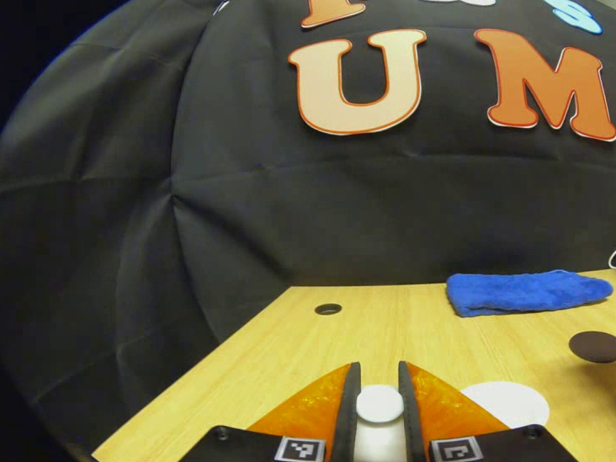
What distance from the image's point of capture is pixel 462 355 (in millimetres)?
282

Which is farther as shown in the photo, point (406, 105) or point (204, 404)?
point (406, 105)

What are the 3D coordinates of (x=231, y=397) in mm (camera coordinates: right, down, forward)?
(-108, 218, 258)

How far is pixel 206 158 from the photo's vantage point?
0.624 meters

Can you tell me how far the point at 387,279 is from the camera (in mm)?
607

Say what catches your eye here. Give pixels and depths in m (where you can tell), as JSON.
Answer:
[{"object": "white teacup lid", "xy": [379, 403], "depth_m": 0.092}, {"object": "bench", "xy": [423, 341], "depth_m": 0.346}, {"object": "folded blue towel", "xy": [528, 291], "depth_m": 0.369}, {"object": "dark round coaster", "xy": [597, 345]}]

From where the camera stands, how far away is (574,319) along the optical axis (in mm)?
257

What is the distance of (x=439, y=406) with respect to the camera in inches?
3.08

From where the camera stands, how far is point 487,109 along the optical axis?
417 millimetres

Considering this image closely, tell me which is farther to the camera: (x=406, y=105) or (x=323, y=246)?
(x=323, y=246)

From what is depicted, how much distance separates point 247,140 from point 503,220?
0.622 metres

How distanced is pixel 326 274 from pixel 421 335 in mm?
313

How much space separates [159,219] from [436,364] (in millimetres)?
651

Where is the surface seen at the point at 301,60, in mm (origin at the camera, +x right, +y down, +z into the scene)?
(-48, -467, 531)

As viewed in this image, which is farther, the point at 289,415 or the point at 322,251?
the point at 322,251

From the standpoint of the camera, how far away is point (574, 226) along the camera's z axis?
38.6 cm

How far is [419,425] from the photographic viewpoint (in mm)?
68

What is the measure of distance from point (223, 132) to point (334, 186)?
32.3 centimetres
